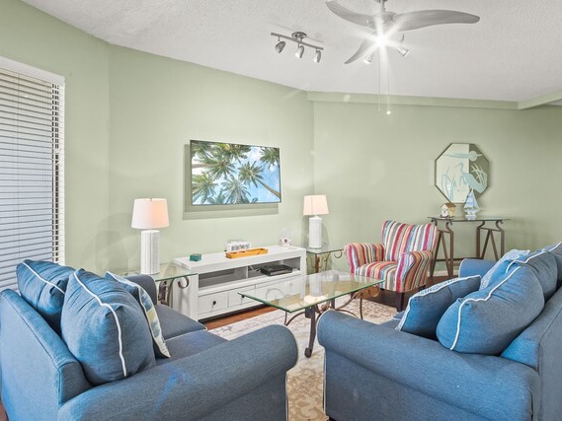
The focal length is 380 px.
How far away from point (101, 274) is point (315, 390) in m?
2.15

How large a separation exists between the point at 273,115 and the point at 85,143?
87.6 inches

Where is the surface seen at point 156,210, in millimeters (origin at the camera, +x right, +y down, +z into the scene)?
(-1063, 0, 3200)

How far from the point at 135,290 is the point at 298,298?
1.34 metres

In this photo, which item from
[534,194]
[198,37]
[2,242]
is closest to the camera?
[2,242]

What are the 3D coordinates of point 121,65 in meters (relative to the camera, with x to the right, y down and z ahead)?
(-1.47, -1.34, 3.47)

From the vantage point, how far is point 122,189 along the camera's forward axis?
3.50 metres

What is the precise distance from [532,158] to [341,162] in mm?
3105

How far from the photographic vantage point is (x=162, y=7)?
8.95 ft

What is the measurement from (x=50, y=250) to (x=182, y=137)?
1.64 m

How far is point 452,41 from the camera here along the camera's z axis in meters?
3.38

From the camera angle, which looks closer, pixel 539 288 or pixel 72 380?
pixel 72 380

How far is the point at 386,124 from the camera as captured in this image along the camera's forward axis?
17.8 ft

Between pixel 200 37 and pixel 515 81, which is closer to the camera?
pixel 200 37

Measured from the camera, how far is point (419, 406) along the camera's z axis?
1570 millimetres

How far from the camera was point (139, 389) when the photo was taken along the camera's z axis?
1.19m

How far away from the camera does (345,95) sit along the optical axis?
5143 millimetres

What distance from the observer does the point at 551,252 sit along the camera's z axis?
2208 mm

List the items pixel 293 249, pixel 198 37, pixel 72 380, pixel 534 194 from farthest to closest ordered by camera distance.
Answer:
pixel 534 194 > pixel 293 249 > pixel 198 37 > pixel 72 380

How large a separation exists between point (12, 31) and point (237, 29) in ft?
5.26

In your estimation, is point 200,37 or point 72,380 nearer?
point 72,380

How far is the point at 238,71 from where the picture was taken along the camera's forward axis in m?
4.19

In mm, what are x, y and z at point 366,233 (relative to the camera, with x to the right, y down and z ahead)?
(1226, 324, 5368)
